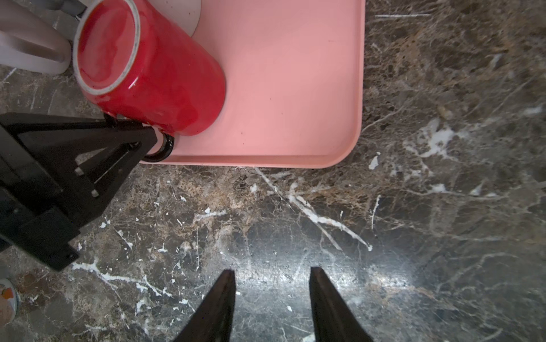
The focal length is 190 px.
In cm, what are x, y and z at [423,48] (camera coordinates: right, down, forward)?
(11.9, -8.9, 15.0)

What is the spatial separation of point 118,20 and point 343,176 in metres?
0.201

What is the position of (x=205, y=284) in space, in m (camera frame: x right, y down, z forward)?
(-0.075, 0.121, 0.214)

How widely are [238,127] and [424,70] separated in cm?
16.7

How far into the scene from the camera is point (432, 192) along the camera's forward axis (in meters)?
0.148

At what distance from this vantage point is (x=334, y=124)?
0.552 feet

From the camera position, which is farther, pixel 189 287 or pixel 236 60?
pixel 189 287

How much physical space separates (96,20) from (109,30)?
1.4 cm

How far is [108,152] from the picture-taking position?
0.170 meters

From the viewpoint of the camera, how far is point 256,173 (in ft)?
0.640

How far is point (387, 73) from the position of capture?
15.8 centimetres

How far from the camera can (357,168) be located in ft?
0.541

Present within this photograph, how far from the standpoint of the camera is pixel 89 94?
0.444 feet

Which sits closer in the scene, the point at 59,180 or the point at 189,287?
the point at 59,180

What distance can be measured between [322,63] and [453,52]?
96mm

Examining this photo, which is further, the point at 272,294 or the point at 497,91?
the point at 272,294

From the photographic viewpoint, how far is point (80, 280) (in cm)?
28.5
